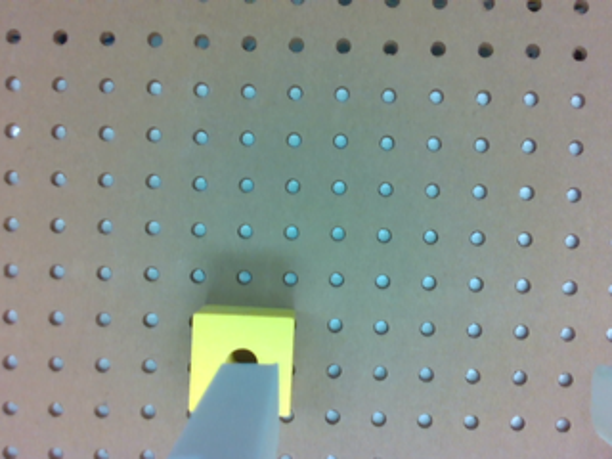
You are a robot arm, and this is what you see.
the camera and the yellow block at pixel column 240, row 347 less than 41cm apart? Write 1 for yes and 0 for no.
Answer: 1
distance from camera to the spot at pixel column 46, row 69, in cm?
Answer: The depth is 32.2cm.
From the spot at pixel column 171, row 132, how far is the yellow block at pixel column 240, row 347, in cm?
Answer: They're about 12.2cm apart.
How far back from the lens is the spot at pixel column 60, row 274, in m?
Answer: 0.325m.
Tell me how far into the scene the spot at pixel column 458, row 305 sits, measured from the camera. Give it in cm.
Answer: Approximately 32.4cm.
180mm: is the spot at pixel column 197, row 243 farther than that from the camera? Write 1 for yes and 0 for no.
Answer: 1
